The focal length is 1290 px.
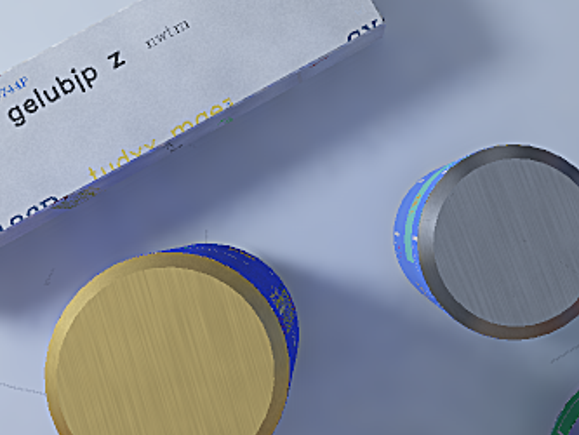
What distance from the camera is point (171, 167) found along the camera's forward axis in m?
0.480

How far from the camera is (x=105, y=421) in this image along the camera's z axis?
358 millimetres

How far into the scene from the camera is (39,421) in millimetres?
482

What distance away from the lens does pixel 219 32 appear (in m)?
0.442

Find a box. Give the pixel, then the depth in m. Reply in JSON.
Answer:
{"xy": [103, 103], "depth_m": 0.443}

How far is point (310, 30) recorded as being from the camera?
441 millimetres
